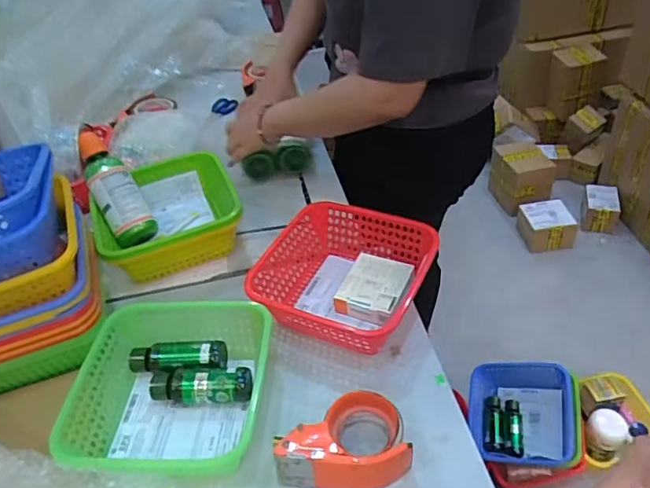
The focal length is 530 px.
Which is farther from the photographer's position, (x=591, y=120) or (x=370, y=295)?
(x=591, y=120)

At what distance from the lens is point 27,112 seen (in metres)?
0.945

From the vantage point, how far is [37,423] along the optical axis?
2.316 ft

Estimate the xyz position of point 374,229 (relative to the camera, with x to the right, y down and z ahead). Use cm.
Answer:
(7.7, -2.2, 82.6)

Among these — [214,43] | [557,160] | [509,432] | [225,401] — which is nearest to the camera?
[225,401]

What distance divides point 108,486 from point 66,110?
3.090ft

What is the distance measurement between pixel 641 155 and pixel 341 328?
1.734m

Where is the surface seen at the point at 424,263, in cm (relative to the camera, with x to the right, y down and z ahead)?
(14.0, 2.8, 75.5)

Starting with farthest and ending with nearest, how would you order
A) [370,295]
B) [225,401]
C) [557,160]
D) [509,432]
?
1. [557,160]
2. [509,432]
3. [370,295]
4. [225,401]

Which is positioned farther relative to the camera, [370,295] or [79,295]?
[370,295]

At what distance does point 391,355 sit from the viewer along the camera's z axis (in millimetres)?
715

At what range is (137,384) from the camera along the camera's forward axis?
2.331 ft

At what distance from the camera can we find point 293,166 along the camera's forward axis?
103.9 cm

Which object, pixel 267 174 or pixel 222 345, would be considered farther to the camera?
pixel 267 174

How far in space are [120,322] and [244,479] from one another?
0.856 ft

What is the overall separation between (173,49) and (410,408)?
1.055m

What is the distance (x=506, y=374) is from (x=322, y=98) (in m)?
0.858

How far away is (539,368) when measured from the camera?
4.173 feet

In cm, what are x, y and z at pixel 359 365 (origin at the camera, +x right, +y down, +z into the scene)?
(4.6, 16.2, 70.8)

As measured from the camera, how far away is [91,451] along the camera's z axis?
0.619 m

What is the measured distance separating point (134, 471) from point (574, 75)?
2507mm

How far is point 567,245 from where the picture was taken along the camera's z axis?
1937 mm

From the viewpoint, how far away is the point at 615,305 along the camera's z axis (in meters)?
1.791
